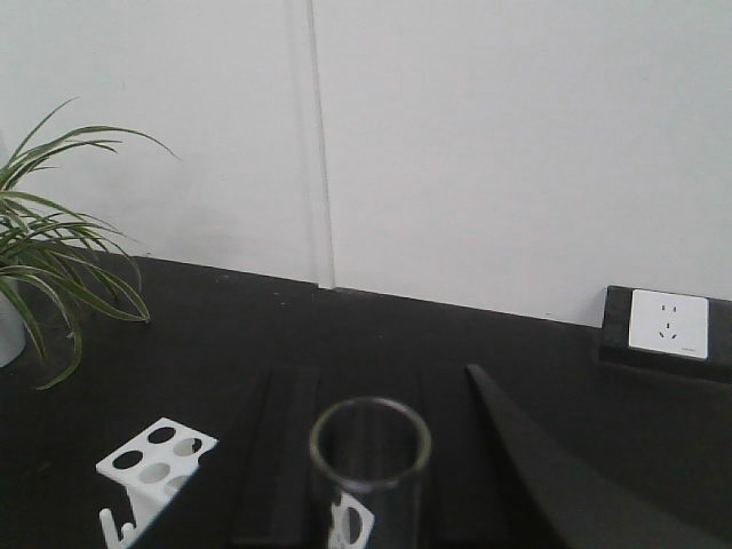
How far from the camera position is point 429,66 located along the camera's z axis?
0.758m

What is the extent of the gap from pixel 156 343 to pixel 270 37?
18.76 inches

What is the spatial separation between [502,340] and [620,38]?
0.401 m

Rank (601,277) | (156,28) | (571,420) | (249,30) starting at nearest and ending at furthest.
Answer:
(571,420)
(601,277)
(249,30)
(156,28)

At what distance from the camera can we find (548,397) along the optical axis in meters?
0.657

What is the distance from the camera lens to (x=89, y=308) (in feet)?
3.050

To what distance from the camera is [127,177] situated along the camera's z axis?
1068 millimetres

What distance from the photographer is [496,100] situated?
29.04 inches

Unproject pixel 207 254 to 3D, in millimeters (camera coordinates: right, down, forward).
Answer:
(-295, -1, 1059)

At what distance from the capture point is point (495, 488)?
0.081 meters

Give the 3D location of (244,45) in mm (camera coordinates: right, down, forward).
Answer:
(-183, -319, 861)

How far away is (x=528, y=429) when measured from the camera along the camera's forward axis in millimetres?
91

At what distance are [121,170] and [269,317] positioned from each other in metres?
0.449

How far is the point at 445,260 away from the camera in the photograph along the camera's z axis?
857mm

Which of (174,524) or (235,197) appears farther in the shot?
(235,197)

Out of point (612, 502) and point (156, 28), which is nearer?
point (612, 502)

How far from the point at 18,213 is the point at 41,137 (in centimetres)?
39.9

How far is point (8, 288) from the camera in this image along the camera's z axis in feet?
2.115

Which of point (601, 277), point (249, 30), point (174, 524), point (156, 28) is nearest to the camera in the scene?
point (174, 524)

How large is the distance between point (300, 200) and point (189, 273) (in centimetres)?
27.3

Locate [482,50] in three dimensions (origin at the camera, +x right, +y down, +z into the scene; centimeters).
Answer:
(14.9, -26.1, 72.3)

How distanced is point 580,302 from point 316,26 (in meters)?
0.538

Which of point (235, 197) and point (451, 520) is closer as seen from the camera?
point (451, 520)
